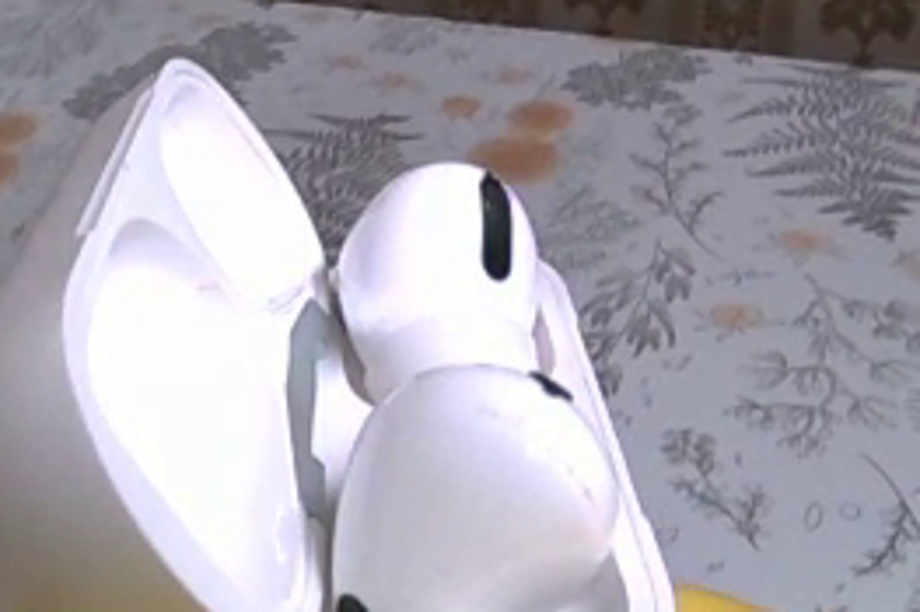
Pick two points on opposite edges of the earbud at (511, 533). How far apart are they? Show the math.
Real size ≈ 1.4 cm
Edge pixels: (334, 533), (610, 533)
Apparent size = 610 − 334 = 276 px
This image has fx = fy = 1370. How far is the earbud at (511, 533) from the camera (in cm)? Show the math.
Distance = focal length × real size ÷ apparent size = 1370 × 1.4 ÷ 276 = 6.9 cm
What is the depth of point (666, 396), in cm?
45.3
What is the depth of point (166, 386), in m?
0.07
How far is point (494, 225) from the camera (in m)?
0.10
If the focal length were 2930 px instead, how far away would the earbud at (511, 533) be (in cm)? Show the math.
Distance = focal length × real size ÷ apparent size = 2930 × 1.4 ÷ 276 = 14.9 cm
